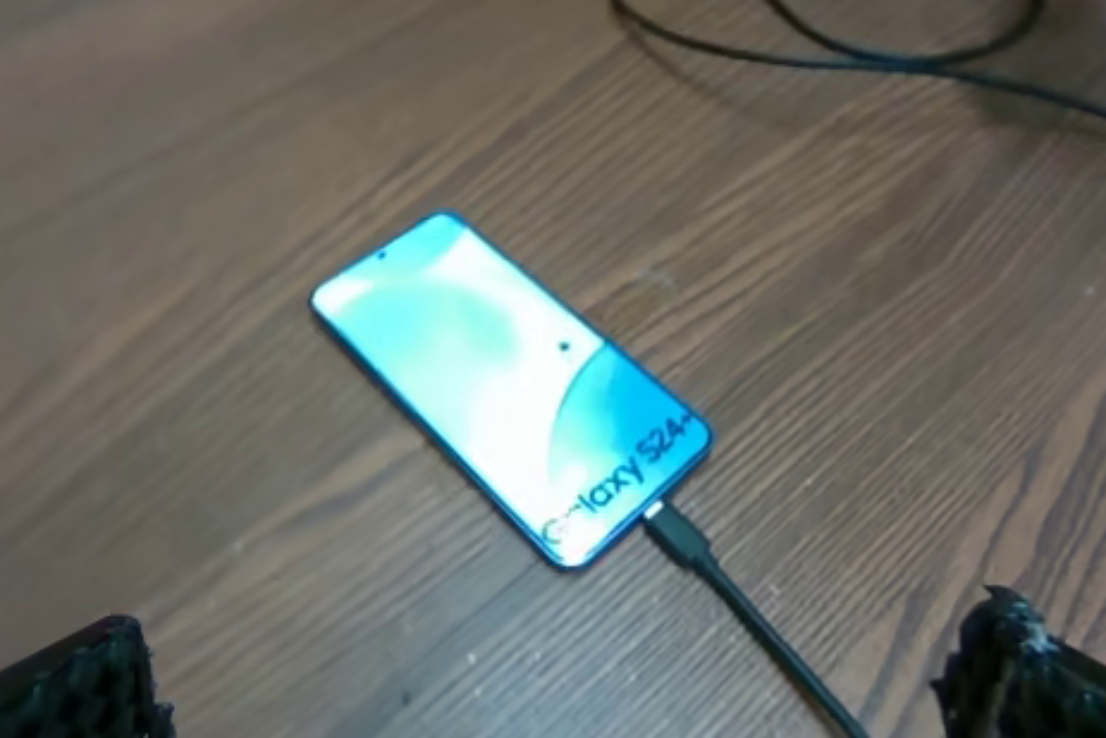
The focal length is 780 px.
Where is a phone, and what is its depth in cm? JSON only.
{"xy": [574, 440], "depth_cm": 27.1}
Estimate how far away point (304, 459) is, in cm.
28.0
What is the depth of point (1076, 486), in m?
0.266
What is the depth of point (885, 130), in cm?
37.5
